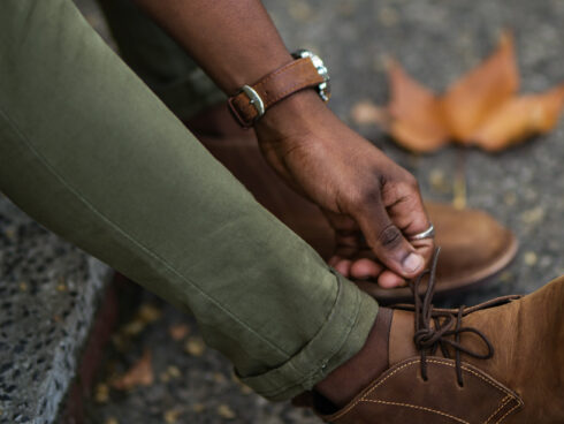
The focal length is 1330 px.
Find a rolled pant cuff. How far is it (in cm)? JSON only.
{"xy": [322, 346], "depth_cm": 108.3}
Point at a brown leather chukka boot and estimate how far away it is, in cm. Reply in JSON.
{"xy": [505, 377], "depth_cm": 111.0}
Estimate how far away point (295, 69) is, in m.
1.144
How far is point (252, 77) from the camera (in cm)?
114.6
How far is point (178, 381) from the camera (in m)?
1.357
